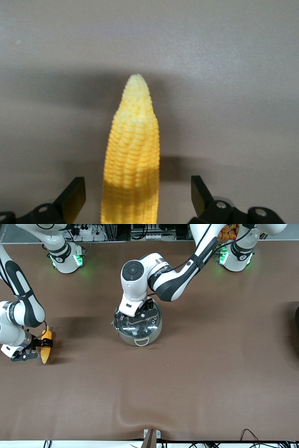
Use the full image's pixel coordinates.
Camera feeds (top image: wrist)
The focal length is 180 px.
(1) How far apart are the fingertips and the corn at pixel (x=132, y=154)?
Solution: Around 0.05 metres.
